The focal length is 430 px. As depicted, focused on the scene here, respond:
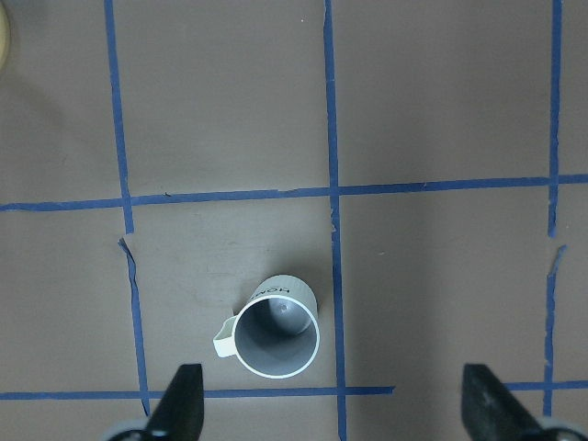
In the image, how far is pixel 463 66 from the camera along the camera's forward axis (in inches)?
18.01

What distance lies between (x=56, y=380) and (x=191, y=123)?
361 mm

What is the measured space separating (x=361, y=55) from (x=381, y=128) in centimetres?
8.0

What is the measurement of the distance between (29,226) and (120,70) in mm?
213

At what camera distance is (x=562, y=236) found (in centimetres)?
47.8

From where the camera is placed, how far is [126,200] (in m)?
0.50

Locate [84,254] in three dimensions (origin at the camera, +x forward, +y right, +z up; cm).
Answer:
(50.7, -25.7, -4.1)

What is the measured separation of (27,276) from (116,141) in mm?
198

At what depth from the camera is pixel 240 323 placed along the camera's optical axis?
43.2 centimetres

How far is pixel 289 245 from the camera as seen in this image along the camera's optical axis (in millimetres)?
495

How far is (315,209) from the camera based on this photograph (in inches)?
19.20

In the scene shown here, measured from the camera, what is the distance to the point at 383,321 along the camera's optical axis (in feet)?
1.65

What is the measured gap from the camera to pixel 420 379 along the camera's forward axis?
20.12 inches

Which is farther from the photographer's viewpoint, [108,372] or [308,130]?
[108,372]

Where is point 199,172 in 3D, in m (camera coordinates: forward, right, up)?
(0.487, -0.115, 0.054)

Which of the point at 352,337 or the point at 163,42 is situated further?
the point at 352,337

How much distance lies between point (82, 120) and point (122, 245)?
149 millimetres

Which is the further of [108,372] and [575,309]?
[108,372]

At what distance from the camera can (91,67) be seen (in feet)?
1.56

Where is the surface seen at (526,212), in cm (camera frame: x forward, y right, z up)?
(47.7, 25.0, 0.8)

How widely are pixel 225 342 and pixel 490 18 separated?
0.43 meters
